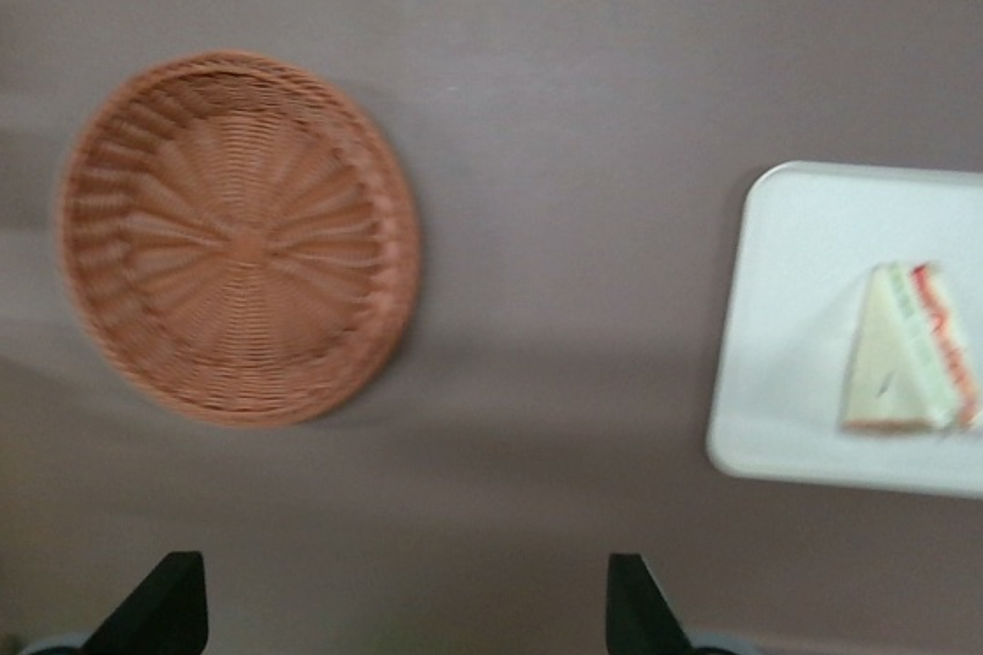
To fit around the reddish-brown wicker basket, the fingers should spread 29.0 centimeters.
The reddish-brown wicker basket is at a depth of 57.5 centimeters.
